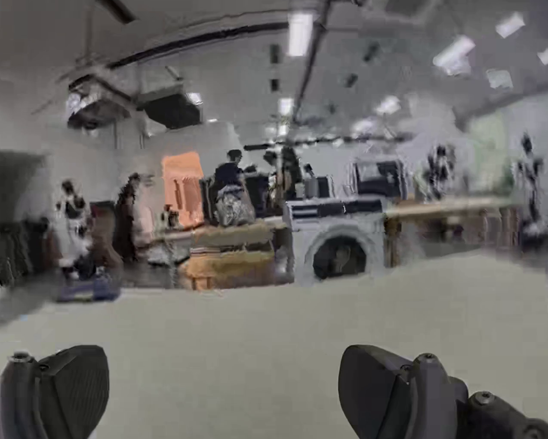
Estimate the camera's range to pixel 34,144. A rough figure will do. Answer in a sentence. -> Pixel 34,144 is at a depth of 2.8 m.
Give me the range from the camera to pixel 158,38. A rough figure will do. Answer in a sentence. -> In camera coordinates, pixel 158,38 has a depth of 3.4 m.
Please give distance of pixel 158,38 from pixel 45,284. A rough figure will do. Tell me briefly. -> Straight-line distance, pixel 158,38 to pixel 45,284: 4.8 m.
